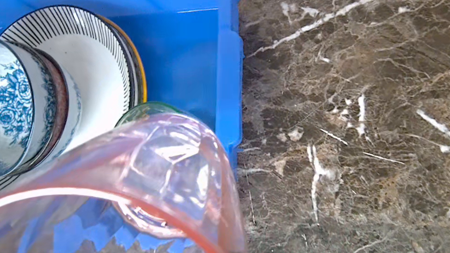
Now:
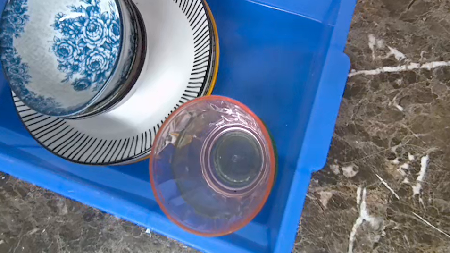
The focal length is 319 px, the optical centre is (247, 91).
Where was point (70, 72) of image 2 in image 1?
[16, 134]
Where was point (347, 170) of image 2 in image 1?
[293, 134]
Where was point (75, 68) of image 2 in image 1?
[20, 129]
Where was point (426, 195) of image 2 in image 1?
[371, 132]
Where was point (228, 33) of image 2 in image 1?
[153, 49]
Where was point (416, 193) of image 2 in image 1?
[362, 133]
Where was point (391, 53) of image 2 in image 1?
[305, 12]
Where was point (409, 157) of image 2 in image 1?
[347, 102]
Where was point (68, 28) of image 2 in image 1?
[4, 96]
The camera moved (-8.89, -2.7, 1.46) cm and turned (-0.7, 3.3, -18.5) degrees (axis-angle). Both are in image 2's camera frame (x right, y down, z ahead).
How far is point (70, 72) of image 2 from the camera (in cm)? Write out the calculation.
Match in image 1: (16, 134)
Lens distortion: small
Without the rotation = (16, 134) rotated by (0.7, -3.3, 18.5) degrees = (-14, 50)
Parallax in x = -14 - 70 = -84 px
Pixels from centre = -14 - 247 = -261 px
Depth = (focal length * move right - pixels from centre * move ahead) / parallax = (319 * (-8.89) - (-261) * 1.46) / (-84) = (-2835.91 - (-381.06)) / (-84) = -2454.85 / (-84) = 29.2 cm
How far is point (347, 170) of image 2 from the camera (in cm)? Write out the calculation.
Match in image 1: (293, 134)
Lens distortion: small, but non-square pixels can throw off triangulation
Depth ~ 32.8 cm
